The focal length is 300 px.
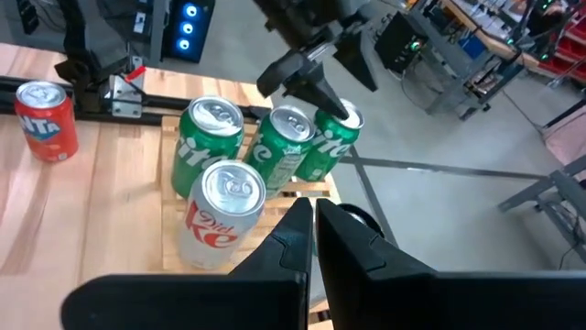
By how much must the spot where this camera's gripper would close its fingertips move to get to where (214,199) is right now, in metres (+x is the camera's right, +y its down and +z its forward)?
(-0.070, 0.011, 0.125)

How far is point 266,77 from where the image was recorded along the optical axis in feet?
0.973

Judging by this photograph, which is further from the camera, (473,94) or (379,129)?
(473,94)

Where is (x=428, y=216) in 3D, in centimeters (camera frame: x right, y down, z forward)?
(96.4, 38.4, 208.3)

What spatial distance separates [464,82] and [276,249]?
137.15 inches

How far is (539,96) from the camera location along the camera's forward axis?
495.0cm

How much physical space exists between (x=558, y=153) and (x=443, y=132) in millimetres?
1989

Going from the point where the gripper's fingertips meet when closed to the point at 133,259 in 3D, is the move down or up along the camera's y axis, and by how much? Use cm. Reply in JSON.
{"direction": "down", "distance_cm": 12.9}

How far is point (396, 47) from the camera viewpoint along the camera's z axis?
3264 mm

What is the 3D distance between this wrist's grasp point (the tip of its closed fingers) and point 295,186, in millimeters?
328

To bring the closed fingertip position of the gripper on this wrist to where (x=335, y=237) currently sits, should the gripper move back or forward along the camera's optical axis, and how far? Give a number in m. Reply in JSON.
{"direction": "back", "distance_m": 0.033}

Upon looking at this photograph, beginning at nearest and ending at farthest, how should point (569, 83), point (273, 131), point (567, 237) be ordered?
1. point (273, 131)
2. point (567, 237)
3. point (569, 83)

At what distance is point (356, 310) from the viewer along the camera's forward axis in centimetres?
6.4

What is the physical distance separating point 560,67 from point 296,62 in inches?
277.25

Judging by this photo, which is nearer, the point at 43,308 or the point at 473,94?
the point at 43,308

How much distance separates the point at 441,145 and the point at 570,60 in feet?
14.574

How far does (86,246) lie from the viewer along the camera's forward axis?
0.431 m

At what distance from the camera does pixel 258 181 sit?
0.260 metres

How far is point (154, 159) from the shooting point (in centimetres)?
56.3

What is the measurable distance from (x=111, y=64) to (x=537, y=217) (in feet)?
11.063

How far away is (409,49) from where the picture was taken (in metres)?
3.210

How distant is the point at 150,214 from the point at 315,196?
0.279m

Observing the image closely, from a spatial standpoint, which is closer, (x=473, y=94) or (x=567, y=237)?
(x=567, y=237)

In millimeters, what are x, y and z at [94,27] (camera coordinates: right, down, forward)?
(-302, -206, 454)

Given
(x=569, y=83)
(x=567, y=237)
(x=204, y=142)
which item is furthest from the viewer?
(x=569, y=83)

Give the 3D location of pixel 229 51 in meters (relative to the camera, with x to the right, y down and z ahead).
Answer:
(-0.490, -0.879, 2.370)

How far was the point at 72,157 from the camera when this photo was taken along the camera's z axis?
0.503 meters
